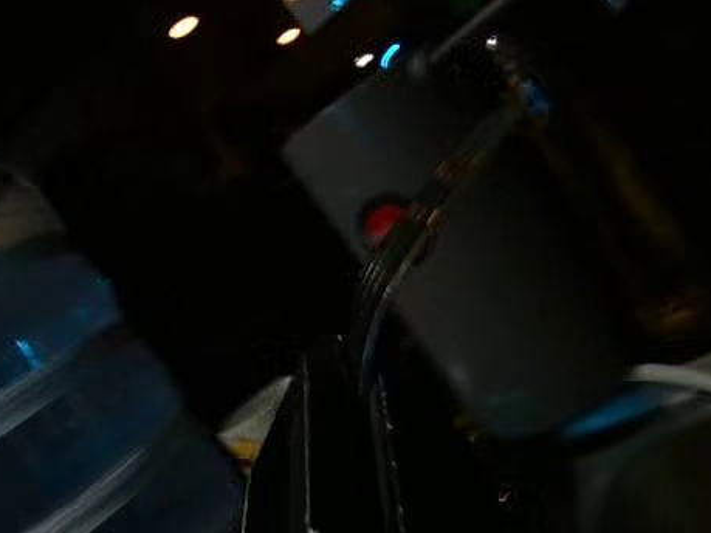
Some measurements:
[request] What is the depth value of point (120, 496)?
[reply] Roughly 481 millimeters
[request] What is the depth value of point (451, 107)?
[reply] Roughly 371 millimeters
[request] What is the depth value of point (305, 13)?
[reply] Roughly 492 millimeters
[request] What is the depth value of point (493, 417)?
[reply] Roughly 413 millimeters
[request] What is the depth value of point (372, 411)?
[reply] Roughly 82 millimeters
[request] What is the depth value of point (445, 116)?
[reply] Roughly 369 millimeters
